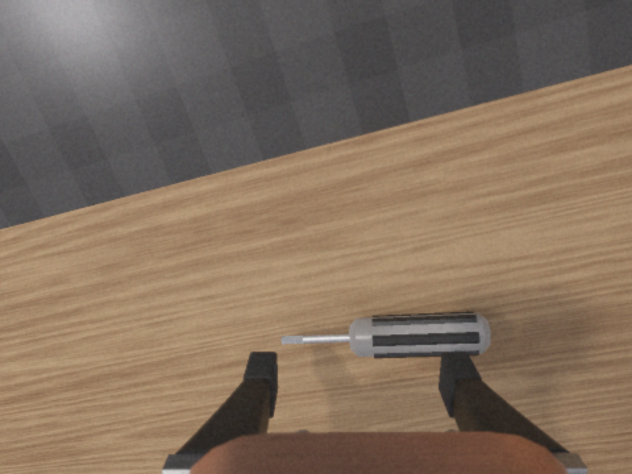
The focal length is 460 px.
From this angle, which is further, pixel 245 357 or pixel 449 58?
pixel 245 357

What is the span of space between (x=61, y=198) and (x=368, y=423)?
17.8 centimetres

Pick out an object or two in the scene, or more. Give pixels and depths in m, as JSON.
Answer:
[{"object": "screwdriver", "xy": [410, 335], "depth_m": 0.189}]

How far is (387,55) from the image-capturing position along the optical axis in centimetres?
16.4

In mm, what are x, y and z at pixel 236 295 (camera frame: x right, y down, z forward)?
(-36, 27, 212)

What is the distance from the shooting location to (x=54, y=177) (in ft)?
0.659

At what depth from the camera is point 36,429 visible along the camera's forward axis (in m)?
0.264

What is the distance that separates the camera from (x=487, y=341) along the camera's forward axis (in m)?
0.186

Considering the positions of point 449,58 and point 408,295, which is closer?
point 449,58

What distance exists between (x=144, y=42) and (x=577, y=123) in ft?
0.531

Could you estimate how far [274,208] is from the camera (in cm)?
19.3

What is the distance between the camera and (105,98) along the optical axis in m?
0.184

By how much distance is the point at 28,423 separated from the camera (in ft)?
0.863

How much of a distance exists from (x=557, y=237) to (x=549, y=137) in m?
0.041

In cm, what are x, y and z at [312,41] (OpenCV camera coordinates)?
(-0.1, -7.0, 16.6)

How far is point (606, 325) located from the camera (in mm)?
193

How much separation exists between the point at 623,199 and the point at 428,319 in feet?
0.287
